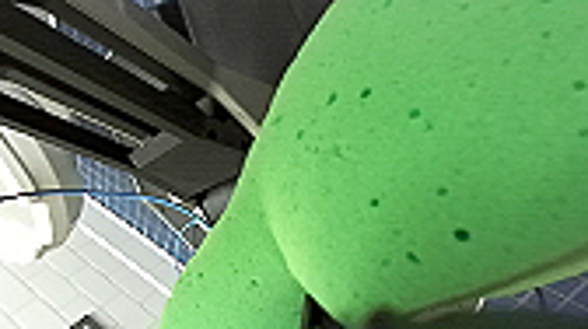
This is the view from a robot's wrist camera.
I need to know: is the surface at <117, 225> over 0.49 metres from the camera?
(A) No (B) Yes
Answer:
B
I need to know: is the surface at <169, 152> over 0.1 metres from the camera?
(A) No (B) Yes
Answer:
B
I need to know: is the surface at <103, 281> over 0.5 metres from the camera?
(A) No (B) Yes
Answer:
B
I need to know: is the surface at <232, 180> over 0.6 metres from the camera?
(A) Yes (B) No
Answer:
B
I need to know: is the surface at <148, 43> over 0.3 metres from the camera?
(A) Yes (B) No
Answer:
B
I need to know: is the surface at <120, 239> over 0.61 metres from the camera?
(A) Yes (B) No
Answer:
A
